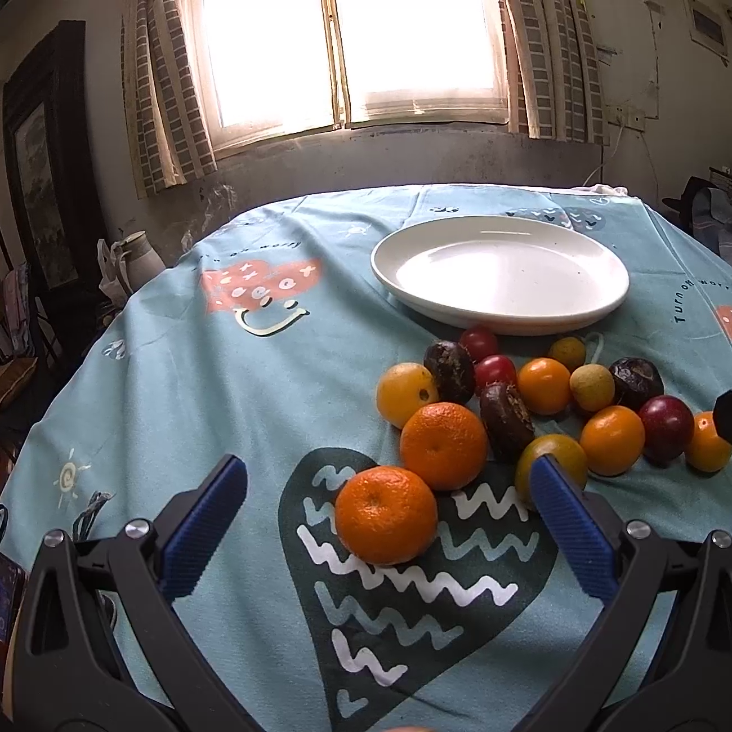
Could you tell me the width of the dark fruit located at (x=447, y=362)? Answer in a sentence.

It's about 2.3 centimetres across.

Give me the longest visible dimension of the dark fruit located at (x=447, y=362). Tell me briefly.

4.0 centimetres.

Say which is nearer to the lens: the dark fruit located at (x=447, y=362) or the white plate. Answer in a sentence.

The dark fruit is in front.

